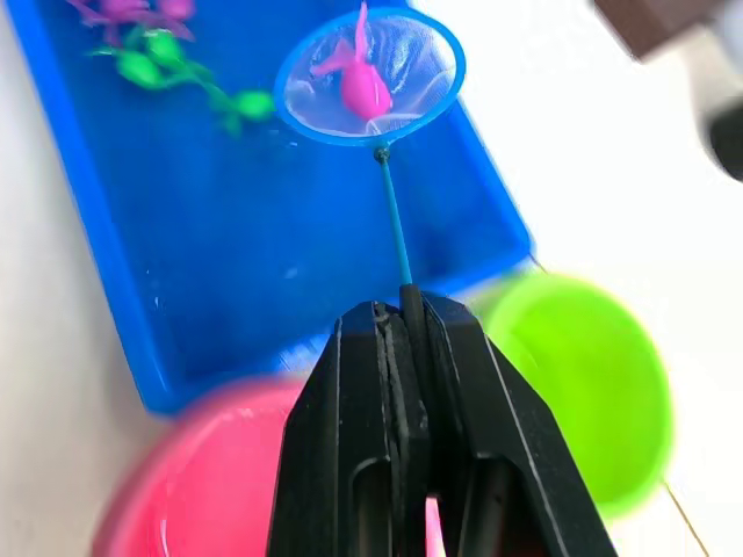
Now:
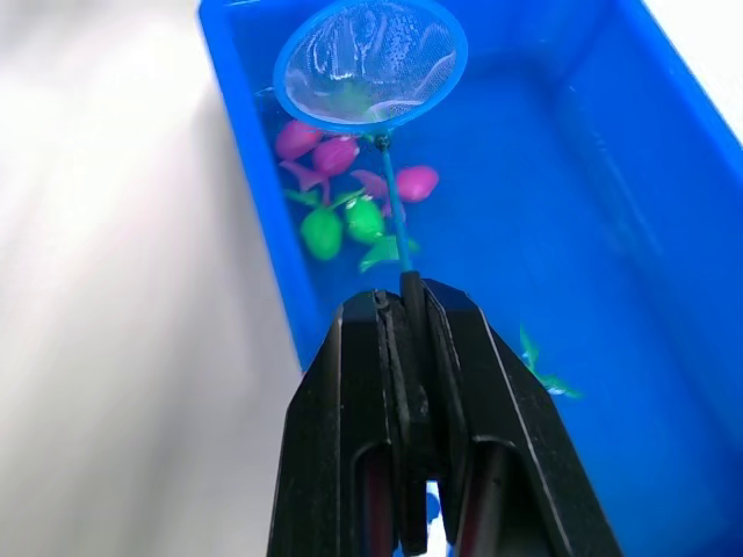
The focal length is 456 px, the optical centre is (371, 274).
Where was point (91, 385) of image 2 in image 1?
out of view
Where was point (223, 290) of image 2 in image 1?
[16, 77]
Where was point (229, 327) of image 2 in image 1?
[26, 109]
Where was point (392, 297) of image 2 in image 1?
on the gripper
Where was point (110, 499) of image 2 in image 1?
out of view
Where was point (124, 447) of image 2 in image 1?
out of view
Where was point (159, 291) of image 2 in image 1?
out of view
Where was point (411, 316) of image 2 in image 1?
on the gripper
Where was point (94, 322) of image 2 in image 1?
out of view
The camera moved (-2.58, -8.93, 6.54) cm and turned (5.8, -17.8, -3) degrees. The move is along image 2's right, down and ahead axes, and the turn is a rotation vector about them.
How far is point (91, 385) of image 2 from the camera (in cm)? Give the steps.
Same point in image 1: out of view, so can't triangulate
Depth ≈ 20.0 cm
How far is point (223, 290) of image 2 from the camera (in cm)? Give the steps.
Same point in image 1: (16, 77)
Lens distortion: small
With the camera's turn undone = (16, 77) rotated by (-5.8, 17.8, 3) degrees = (219, 144)
Disparity in y = 144 - 290 = -146 px
Pixels from centre = 144 - 274 = -130 px
Depth = (focal length · move down - pixels from centre · move ahead) / disparity = (456 · (-8.93) - (-130) · 6.54) / (-146) = (-4072.08 - (-850.2)) / (-146) = -3221.88 / (-146) = 22.1 cm
